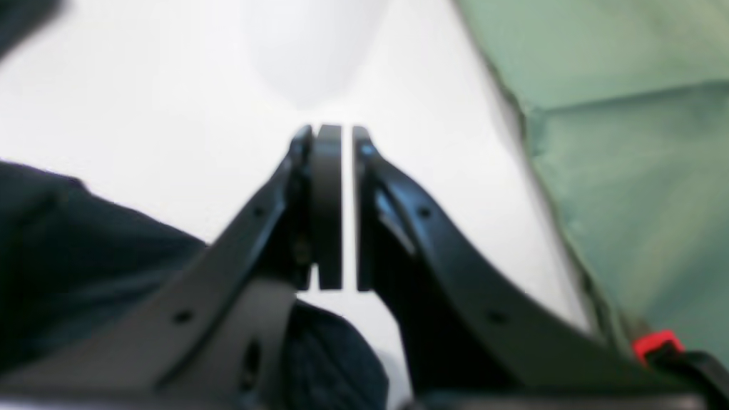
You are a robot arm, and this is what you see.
From this vantage point, how far off is the spot at pixel (279, 152)? Use cm. Just the number. 20.6
Depth of the spot at pixel (431, 214) from the viewer? Use cm. Just the number. 8.3
From where the camera is, is the spot at pixel (368, 379) the more distant one compared to the spot at pixel (25, 19)? No.
From the camera's point of view, which is nearer: the spot at pixel (687, 1) or the spot at pixel (339, 352)? spot at pixel (339, 352)
Checking: how far is the spot at pixel (23, 319) from my camera right now? Use cm. Just the number. 14.0
How far do you reckon the spot at pixel (339, 352) is from the spot at pixel (431, 214)? Use cm. Just the number. 9.3
Based on this photo, what's the distance between the spot at pixel (23, 319) and the spot at pixel (368, 379)? Use cm. Just the number. 13.1
